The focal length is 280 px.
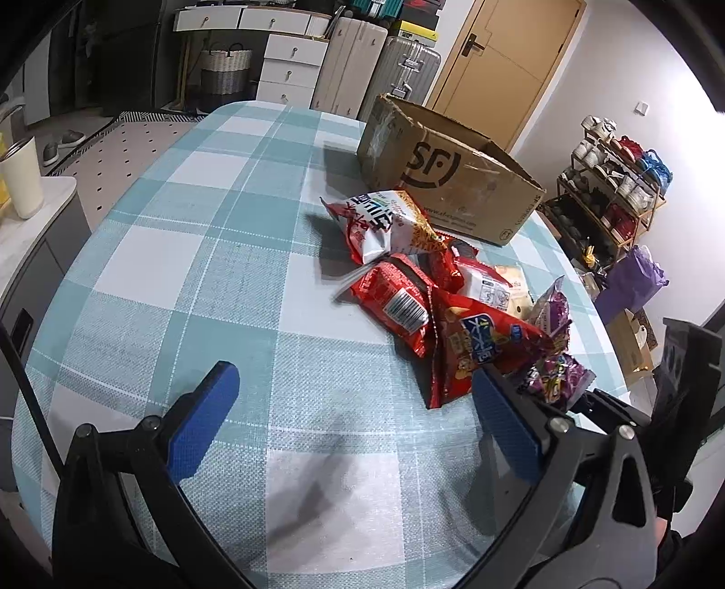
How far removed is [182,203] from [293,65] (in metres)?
1.568

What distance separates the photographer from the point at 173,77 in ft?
3.915

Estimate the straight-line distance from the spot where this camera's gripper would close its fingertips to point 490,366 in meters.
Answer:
0.063

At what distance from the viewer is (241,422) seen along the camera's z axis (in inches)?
5.27

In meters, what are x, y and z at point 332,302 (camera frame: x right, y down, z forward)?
(-0.017, 0.014, 0.208)

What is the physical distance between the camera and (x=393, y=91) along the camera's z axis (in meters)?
1.375

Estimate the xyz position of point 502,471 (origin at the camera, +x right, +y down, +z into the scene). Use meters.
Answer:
(0.108, 0.137, 0.148)

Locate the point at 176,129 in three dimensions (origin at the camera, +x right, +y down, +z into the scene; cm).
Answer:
(-100.6, -86.7, 115.3)

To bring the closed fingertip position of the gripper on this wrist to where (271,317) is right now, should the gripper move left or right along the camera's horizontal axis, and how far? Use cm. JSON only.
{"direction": "left", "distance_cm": 5.6}

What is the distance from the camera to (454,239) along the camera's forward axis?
26.2 centimetres

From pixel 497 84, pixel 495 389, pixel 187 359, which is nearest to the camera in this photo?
pixel 495 389

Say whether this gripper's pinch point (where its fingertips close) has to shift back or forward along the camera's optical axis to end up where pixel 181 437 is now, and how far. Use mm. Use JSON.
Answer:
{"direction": "back", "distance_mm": 69}

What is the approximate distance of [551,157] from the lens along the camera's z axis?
5.715ft

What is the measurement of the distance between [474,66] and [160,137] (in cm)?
225.4

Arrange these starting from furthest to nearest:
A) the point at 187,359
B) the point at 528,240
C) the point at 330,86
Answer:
the point at 330,86 > the point at 528,240 > the point at 187,359

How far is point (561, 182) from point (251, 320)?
201.3cm

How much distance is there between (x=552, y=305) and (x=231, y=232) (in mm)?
297

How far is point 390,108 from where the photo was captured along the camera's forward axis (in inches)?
10.84

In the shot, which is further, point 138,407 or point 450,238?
point 450,238

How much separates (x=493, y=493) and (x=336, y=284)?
206 millimetres

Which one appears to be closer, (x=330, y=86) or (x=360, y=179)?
(x=360, y=179)

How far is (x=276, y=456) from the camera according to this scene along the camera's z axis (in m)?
0.128

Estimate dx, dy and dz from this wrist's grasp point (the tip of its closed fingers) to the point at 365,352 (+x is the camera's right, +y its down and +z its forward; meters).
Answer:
(0.008, 0.013, 0.060)

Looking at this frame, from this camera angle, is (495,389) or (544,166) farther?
(544,166)

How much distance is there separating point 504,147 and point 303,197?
265.7cm

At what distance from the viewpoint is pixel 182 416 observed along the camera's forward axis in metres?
0.068

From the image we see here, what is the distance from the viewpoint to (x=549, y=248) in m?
0.430
